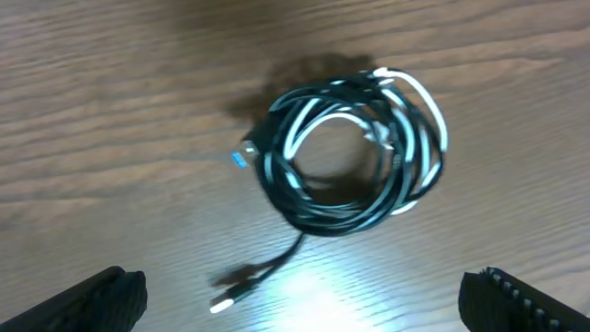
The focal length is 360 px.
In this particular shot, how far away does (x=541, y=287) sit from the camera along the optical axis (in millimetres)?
293

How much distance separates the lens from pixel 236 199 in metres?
0.270

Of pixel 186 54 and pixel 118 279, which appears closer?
pixel 118 279

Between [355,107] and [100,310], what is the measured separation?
197mm

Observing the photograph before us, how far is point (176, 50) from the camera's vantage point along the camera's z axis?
262 mm

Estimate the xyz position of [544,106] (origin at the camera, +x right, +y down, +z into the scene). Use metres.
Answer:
(0.204, -0.049, 0.287)

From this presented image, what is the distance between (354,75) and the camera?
0.249m

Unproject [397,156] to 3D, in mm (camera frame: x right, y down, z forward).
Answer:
(72, -7, 252)

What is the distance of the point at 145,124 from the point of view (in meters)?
0.263

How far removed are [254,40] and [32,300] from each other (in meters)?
0.245

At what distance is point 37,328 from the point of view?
6.6 centimetres

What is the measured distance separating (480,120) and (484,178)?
47 millimetres

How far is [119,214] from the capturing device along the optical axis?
263 millimetres

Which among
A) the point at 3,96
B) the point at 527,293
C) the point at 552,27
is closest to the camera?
the point at 527,293

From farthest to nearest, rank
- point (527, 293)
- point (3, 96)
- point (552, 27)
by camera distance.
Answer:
1. point (552, 27)
2. point (3, 96)
3. point (527, 293)

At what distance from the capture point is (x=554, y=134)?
0.947ft

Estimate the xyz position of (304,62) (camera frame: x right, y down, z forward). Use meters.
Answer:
(0.007, -0.077, 0.270)

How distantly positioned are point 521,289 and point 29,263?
0.303 m

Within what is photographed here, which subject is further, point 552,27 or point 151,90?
point 552,27

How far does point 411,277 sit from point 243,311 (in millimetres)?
133

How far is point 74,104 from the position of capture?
0.258 metres

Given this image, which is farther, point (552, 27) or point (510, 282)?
point (552, 27)

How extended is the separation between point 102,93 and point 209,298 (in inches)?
6.60
